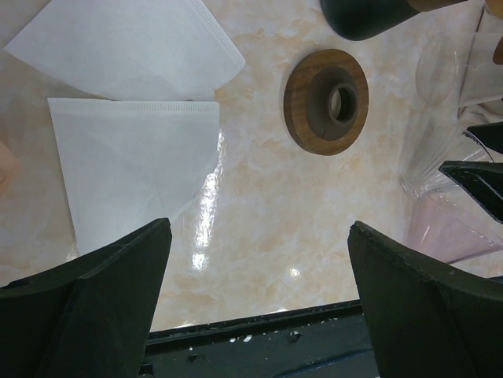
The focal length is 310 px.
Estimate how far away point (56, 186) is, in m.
0.207
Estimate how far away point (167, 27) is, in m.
0.217
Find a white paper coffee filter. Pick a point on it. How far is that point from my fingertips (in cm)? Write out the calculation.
Where the fingertips would meet: pixel (257, 229), depth ≈ 14.9 cm
White paper coffee filter: pixel (137, 159), depth ≈ 22.5 cm
Ahead = object depth − fingertip depth = 22.5 − 14.9 = 7.6 cm
Right of the fingertips ≈ -8.8 cm
Down from the fingertips ≈ -4.1 cm
Straight-line distance = √(ahead² + right² + down²) = √(7.6² + (-8.8)² + (-4.1)²) = 12.3 cm
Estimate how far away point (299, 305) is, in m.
0.353
